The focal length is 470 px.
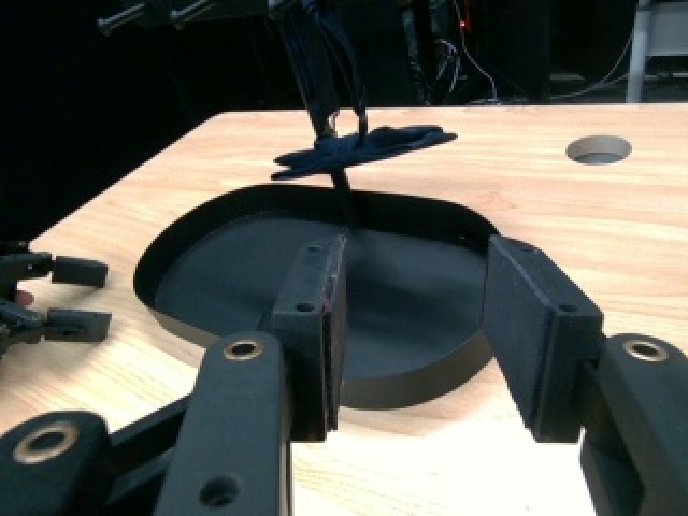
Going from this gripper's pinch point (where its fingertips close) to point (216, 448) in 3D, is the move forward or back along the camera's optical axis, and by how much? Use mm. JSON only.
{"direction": "back", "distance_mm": 59}

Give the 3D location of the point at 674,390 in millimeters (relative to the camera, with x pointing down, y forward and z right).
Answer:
(17, 56, 42)

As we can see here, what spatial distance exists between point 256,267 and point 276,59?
1.264 metres

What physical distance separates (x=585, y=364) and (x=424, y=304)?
0.730 feet

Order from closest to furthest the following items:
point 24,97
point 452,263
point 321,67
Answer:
point 321,67, point 452,263, point 24,97

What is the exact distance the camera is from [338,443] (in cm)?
24.1

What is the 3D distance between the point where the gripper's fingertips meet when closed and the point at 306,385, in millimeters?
45

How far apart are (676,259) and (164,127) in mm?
1300

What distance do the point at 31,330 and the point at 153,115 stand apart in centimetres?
108.3

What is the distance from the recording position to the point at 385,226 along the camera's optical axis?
1.195 feet

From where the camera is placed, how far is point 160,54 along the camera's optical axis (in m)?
1.262

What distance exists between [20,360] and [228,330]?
179 millimetres

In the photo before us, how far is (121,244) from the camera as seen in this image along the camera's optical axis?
48.3 cm

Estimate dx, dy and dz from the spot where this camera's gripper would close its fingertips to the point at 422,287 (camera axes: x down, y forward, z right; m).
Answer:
(0.013, 0.194, 0.035)

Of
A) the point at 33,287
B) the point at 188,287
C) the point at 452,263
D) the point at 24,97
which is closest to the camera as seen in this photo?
the point at 452,263

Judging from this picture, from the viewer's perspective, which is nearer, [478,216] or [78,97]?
[478,216]

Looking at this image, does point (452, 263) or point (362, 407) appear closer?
point (362, 407)

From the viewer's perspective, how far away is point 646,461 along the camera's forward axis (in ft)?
0.170

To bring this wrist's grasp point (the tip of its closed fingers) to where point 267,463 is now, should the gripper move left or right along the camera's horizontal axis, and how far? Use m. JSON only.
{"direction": "left", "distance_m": 0.025}

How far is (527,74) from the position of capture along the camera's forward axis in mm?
1540

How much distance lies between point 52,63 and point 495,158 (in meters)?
1.070

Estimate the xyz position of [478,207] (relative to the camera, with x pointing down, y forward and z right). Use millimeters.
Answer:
(-39, 358, 105)

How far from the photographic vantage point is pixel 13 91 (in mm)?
1017

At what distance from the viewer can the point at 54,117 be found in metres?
1.087

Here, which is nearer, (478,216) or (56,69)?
(478,216)

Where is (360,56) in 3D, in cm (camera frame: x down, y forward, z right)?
(-64.4, 149.3, 5.4)

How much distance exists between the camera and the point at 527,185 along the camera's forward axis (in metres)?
0.360
